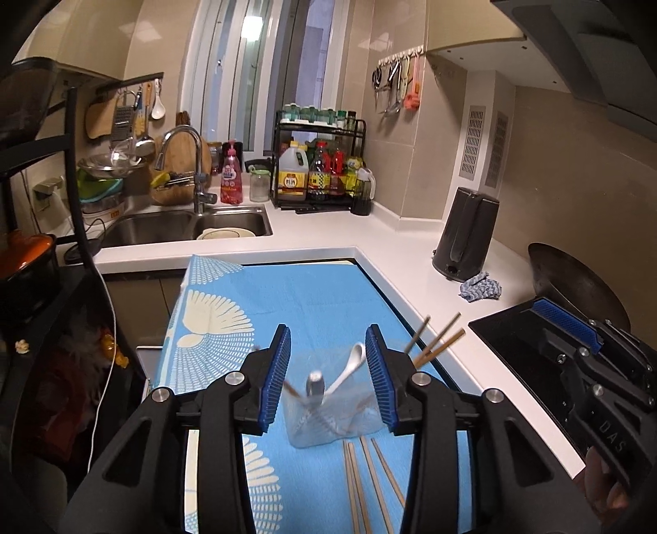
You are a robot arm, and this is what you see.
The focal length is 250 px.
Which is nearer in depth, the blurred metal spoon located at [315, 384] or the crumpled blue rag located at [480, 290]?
blurred metal spoon
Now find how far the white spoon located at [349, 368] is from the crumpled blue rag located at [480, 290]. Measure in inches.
19.2
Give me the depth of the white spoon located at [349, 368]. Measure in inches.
9.7
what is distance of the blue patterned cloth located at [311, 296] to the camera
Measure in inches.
23.3
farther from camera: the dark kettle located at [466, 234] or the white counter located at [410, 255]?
white counter
